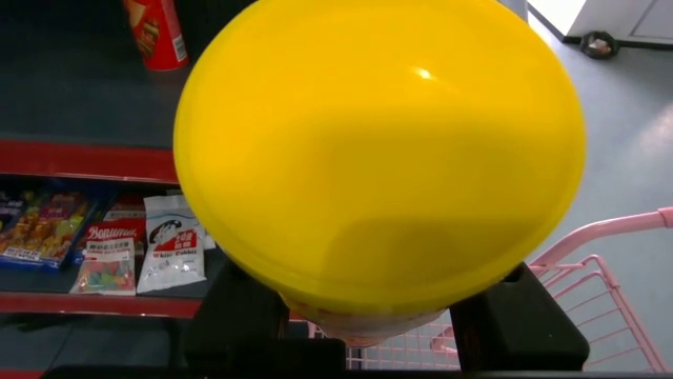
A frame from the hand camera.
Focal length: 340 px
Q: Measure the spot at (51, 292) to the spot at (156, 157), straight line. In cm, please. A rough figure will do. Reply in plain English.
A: Straight-line distance, the spot at (51, 292) to the spot at (156, 157): 54 cm.
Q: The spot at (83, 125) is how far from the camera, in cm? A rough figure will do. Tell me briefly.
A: The spot at (83, 125) sits 41 cm from the camera.
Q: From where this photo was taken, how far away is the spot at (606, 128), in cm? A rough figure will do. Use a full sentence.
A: From the lens, the spot at (606, 128) is about 218 cm away.
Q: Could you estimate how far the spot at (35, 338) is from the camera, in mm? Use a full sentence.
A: The spot at (35, 338) lies at roughly 1015 mm from the camera.
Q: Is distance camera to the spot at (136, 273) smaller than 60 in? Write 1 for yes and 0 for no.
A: 1
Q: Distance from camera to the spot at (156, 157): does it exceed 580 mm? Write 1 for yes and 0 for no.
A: 0
